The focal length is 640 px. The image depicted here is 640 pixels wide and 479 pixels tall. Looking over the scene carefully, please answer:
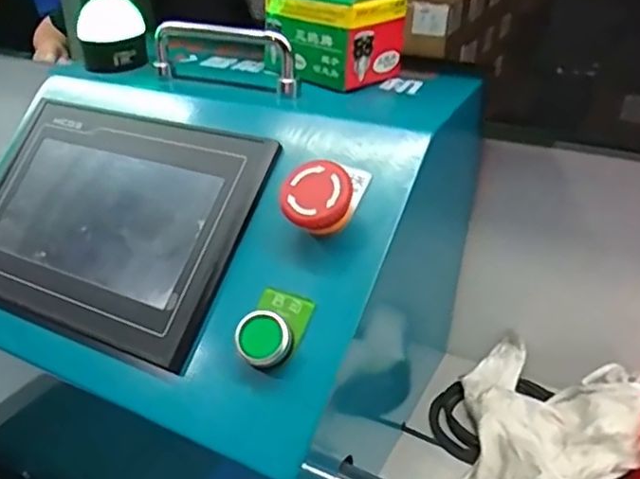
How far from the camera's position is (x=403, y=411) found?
1.764 feet

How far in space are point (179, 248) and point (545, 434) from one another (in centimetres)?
30.9

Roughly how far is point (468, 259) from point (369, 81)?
0.629ft

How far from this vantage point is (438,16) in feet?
6.657

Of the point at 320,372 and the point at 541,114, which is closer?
the point at 320,372

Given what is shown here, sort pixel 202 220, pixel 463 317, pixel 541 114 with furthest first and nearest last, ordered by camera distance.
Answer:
pixel 541 114 > pixel 463 317 > pixel 202 220

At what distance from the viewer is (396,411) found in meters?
0.537

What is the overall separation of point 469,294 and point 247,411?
0.293m

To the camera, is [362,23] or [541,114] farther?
[541,114]

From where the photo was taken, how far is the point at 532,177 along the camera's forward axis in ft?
1.641

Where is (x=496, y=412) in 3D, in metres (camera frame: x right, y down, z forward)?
(0.131, 0.132, 0.502)

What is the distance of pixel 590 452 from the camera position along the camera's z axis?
46.8 cm

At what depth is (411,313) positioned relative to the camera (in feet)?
1.884

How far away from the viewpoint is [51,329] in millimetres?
372

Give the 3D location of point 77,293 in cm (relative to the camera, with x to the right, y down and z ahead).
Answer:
(-15.1, 3.4, 37.7)

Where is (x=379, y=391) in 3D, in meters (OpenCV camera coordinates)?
(0.048, 0.129, 0.543)

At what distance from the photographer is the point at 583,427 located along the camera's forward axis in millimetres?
479

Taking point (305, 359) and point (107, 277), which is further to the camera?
point (107, 277)

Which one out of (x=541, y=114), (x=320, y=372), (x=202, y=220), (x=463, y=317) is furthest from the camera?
(x=541, y=114)

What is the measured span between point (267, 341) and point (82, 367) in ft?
0.389

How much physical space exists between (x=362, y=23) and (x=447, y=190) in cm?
15.5

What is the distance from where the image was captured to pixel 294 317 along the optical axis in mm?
334

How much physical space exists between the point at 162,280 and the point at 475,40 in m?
2.157
